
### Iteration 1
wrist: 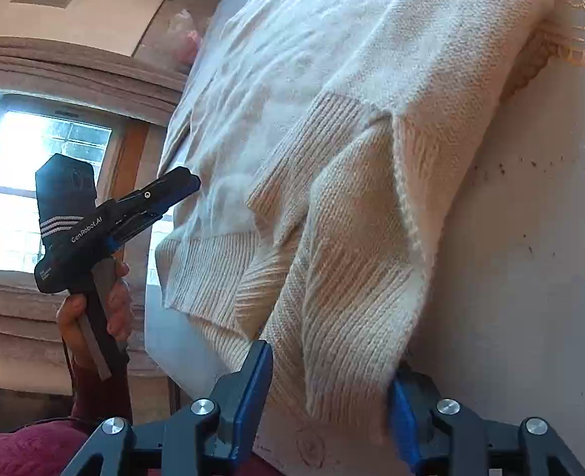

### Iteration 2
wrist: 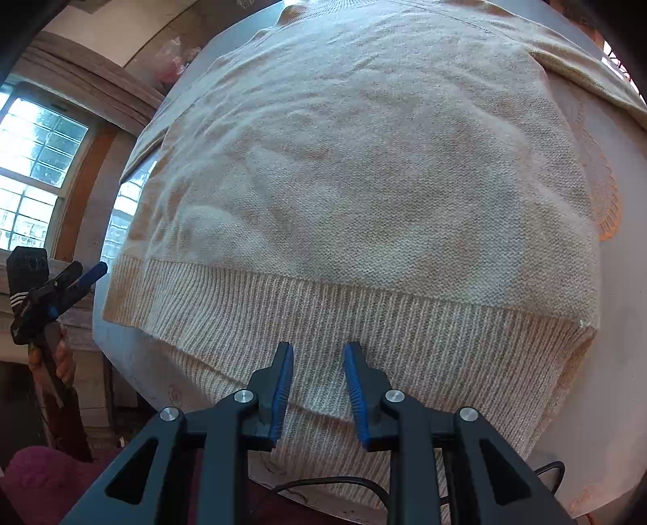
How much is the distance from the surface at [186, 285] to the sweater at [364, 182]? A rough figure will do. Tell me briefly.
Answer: Best guess: 0.17 meters.
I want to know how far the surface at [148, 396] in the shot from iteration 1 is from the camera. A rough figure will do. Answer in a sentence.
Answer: The depth is 1.43 meters.
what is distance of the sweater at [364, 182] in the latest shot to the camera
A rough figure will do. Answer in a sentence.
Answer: The camera is 0.14 meters from the sweater at [364, 182] in the latest shot.
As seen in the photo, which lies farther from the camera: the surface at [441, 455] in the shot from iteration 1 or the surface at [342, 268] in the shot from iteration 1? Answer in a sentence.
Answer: That would be the surface at [342, 268] in the shot from iteration 1.
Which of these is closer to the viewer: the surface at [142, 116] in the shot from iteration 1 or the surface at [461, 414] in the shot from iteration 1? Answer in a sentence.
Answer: It's the surface at [461, 414] in the shot from iteration 1.
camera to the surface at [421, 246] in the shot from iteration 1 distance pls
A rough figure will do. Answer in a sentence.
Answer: I'd say 0.10 meters.
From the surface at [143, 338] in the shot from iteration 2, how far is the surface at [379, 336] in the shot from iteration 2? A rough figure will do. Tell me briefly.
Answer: About 0.26 meters apart.
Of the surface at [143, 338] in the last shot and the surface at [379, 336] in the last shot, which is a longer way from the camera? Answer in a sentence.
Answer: That's the surface at [143, 338] in the last shot.
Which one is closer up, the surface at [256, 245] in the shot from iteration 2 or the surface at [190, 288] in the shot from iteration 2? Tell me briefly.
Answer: Closer: the surface at [256, 245] in the shot from iteration 2
